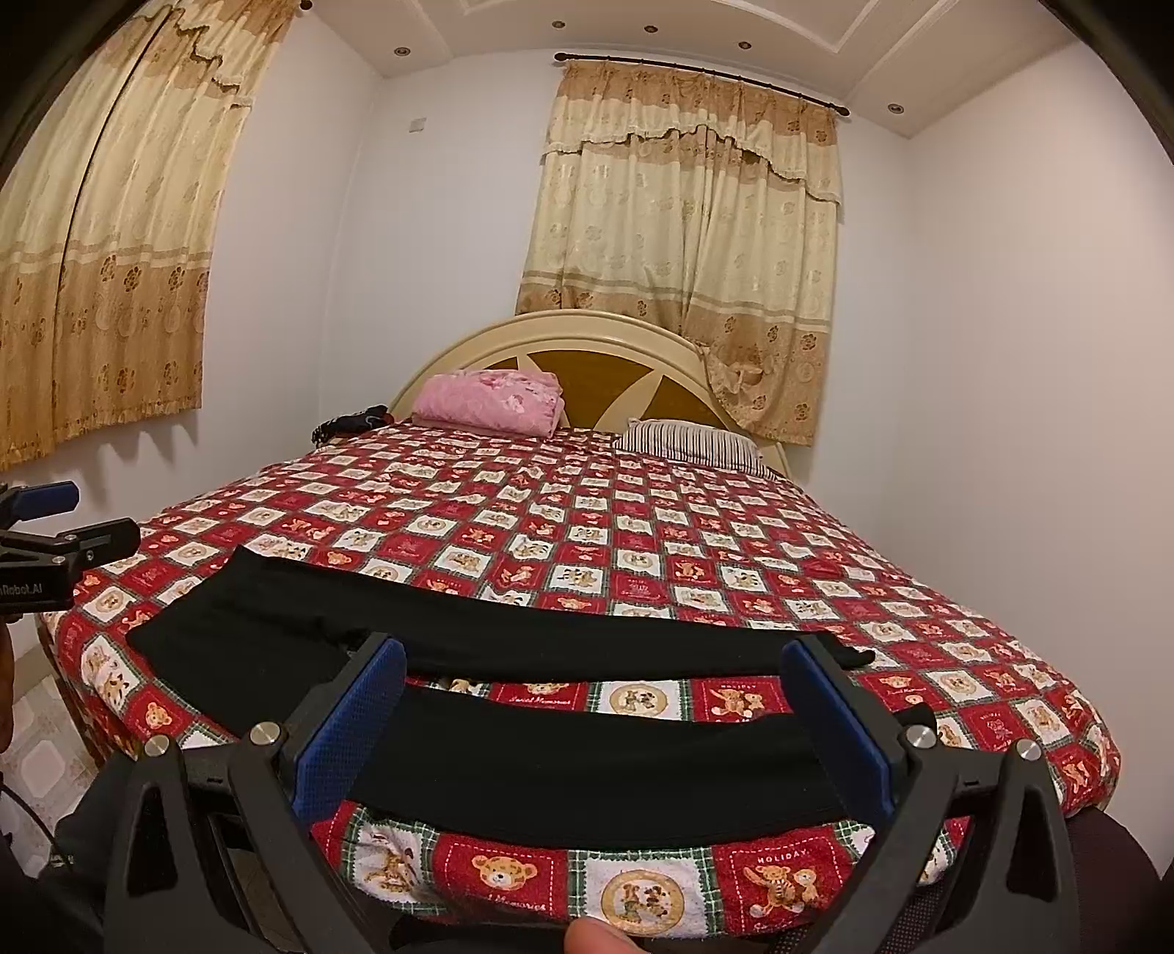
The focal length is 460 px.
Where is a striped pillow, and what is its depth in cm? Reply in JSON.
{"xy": [687, 442], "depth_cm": 169.6}
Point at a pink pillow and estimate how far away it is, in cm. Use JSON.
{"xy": [515, 402], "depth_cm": 164.9}
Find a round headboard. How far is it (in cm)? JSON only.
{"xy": [621, 369], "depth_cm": 190.7}
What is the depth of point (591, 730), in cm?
33.4
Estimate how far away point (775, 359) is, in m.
1.822
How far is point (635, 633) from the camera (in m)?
0.494
